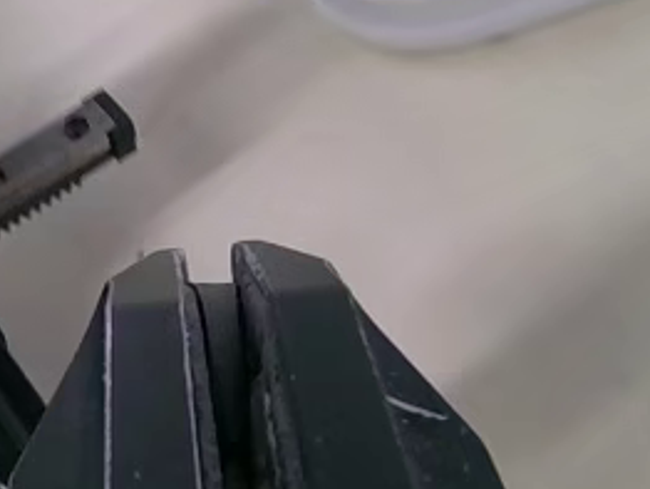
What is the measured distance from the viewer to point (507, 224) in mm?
171

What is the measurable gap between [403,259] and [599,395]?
1.58 inches

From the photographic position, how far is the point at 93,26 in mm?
243

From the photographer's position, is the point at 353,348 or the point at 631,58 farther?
the point at 631,58

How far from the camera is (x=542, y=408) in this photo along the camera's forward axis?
153 mm

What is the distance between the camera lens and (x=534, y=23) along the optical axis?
0.191 meters

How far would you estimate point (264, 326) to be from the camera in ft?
0.255

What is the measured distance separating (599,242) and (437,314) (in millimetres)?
28

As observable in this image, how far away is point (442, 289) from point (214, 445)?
0.105 metres

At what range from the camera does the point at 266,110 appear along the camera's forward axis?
0.671 feet

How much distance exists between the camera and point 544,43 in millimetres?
188

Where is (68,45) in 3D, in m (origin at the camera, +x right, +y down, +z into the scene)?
(-0.066, -0.051, 0.242)

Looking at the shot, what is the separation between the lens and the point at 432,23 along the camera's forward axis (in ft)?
0.639

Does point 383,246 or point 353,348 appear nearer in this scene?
point 353,348

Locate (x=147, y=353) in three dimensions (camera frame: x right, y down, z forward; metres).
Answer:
(-0.014, 0.008, 0.074)

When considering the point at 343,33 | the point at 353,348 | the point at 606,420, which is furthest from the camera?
the point at 343,33

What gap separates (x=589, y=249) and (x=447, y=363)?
0.094 ft

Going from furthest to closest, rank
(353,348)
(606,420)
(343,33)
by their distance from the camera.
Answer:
(343,33) > (606,420) > (353,348)

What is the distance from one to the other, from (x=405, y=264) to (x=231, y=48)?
0.074 m

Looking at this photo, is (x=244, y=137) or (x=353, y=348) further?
(x=244, y=137)

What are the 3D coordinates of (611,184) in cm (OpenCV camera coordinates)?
(4.6, -1.0, 16.8)

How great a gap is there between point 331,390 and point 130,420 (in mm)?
15

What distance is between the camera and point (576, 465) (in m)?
0.147
